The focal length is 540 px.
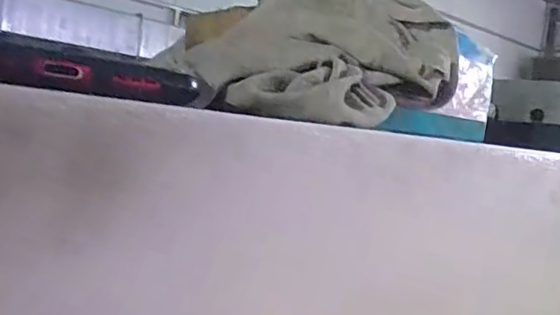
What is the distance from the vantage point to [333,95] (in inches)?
7.47

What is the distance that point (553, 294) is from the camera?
0.286m

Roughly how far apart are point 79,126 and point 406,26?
7.64 inches

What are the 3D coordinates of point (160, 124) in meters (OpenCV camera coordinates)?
(-0.028, -0.008, 0.139)

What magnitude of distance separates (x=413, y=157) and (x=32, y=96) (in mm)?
122

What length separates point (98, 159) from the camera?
13.0 cm

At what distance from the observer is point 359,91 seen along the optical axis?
8.56 inches

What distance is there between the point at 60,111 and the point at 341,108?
95 mm

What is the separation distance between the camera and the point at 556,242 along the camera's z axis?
279 millimetres

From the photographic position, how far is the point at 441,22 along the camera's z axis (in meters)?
0.275

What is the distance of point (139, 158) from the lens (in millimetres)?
136

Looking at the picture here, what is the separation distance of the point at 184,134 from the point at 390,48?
132 millimetres

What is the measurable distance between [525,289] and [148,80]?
216 millimetres

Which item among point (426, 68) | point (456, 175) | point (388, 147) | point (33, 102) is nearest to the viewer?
point (33, 102)

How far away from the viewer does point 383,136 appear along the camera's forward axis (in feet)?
0.597

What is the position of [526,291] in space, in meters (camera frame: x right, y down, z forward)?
(0.132, 0.072, 0.269)

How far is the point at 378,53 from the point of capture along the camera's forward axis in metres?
0.244

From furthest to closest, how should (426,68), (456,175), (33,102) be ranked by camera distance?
(426,68)
(456,175)
(33,102)

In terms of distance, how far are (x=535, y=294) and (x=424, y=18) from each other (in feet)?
0.528

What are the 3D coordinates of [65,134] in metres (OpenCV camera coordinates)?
(-0.044, -0.005, 0.125)

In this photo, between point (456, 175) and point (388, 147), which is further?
point (456, 175)

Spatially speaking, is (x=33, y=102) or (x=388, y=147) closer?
(x=33, y=102)
